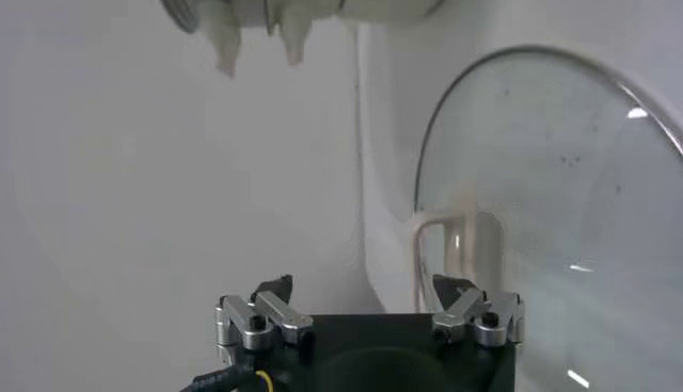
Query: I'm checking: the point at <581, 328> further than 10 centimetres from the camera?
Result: Yes
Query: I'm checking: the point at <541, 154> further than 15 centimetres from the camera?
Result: Yes
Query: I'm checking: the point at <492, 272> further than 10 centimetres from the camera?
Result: Yes
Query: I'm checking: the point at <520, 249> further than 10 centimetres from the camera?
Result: Yes
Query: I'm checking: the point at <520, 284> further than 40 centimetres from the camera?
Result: No
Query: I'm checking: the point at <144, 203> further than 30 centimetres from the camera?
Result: Yes
